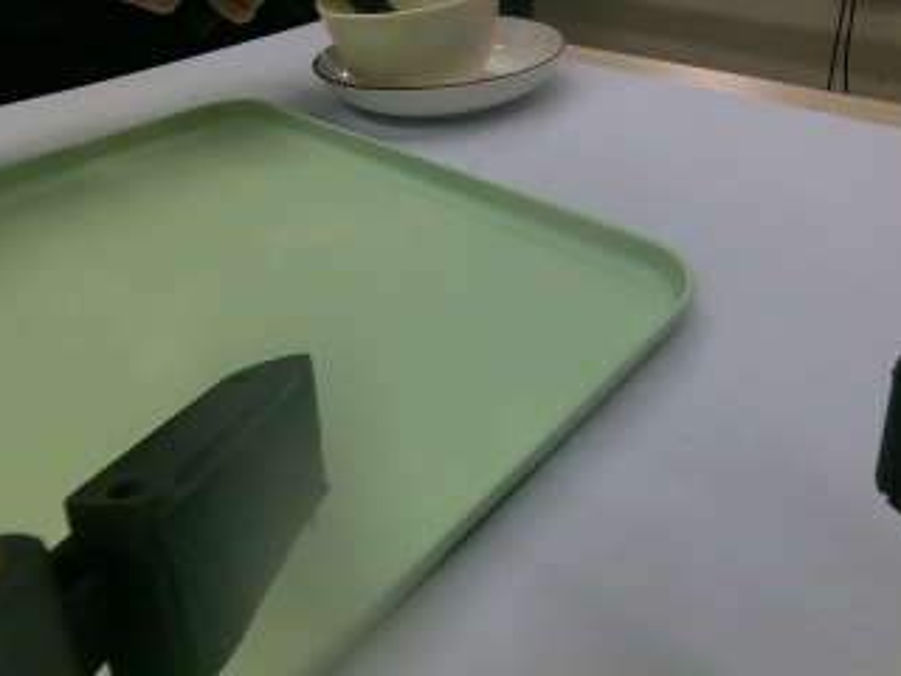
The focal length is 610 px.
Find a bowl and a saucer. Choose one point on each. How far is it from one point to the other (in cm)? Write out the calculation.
Bowl: pixel (420, 46), depth ≈ 38.6 cm
Saucer: pixel (527, 43), depth ≈ 46.6 cm
Difference in the image plane ≈ 7.7 cm
Depth difference = 46.6 - 38.6 = 8.0 cm
Straight-line distance = √(difference in the image plane² + depth difference²) = √(7.7² + 8.0²) = 11.1 cm
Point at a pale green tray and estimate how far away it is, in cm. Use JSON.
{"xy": [229, 238], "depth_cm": 29.9}
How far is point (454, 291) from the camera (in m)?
0.26
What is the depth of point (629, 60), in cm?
56.2
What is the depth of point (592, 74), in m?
0.46
